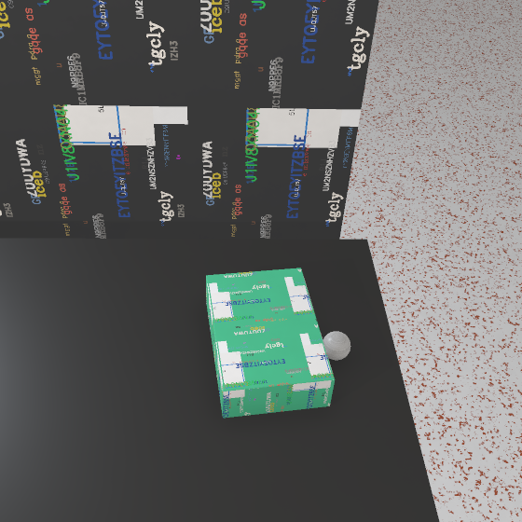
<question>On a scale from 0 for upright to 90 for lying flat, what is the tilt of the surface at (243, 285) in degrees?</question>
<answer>~90°</answer>
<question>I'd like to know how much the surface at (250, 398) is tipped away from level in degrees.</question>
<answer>~90°</answer>
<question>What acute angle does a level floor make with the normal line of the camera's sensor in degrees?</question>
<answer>~42°</answer>
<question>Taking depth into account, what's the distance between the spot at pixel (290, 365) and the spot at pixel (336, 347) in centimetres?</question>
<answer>~10 centimetres</answer>
